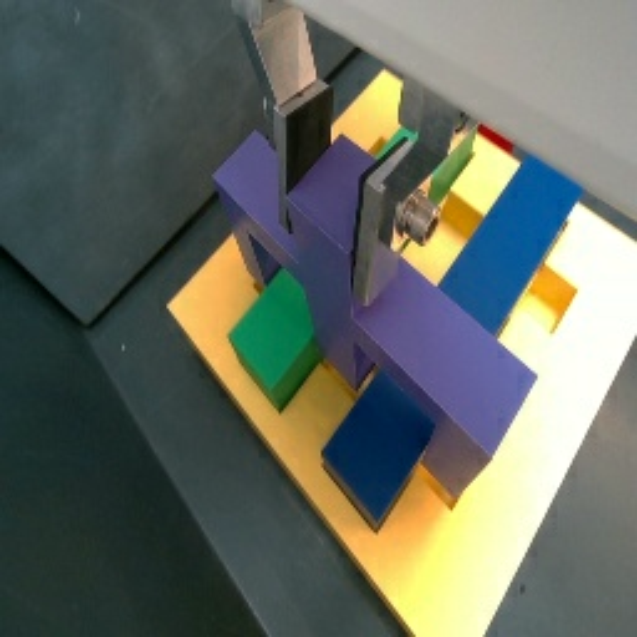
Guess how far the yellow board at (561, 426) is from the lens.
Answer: 21.3 centimetres
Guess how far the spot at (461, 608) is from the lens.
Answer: 18.7 centimetres
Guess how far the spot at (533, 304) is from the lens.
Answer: 26.6 centimetres
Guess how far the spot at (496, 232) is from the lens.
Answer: 23.0 centimetres
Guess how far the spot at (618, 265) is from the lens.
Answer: 24.3 centimetres
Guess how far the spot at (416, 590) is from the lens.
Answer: 19.2 centimetres
